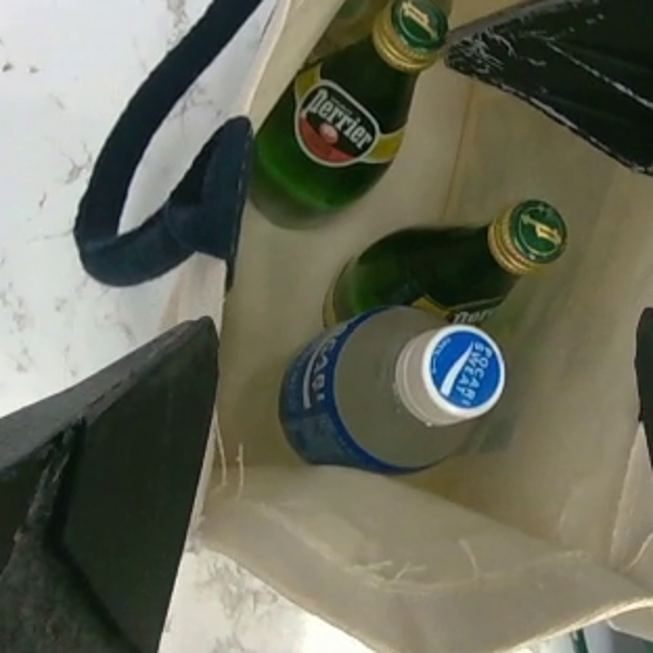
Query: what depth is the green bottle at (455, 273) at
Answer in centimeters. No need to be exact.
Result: about 35 centimeters
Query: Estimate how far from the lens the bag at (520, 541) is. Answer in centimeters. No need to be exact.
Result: about 24 centimeters
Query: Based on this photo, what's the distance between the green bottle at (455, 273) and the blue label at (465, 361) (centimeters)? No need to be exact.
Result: about 9 centimeters
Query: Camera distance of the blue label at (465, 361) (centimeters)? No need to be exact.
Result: about 26 centimeters
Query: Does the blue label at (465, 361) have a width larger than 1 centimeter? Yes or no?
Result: yes
